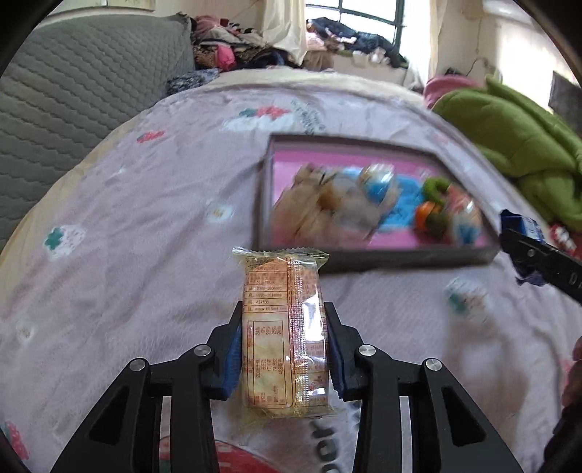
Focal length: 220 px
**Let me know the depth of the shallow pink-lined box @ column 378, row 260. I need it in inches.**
7.2 in

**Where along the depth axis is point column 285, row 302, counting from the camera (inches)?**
3.9 in

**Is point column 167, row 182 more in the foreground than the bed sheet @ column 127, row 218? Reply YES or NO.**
NO

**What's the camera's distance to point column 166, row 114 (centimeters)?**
45.7 cm

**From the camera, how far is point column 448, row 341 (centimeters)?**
13.9 cm

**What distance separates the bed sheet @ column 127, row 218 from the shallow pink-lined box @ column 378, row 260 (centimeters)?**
27.6 cm

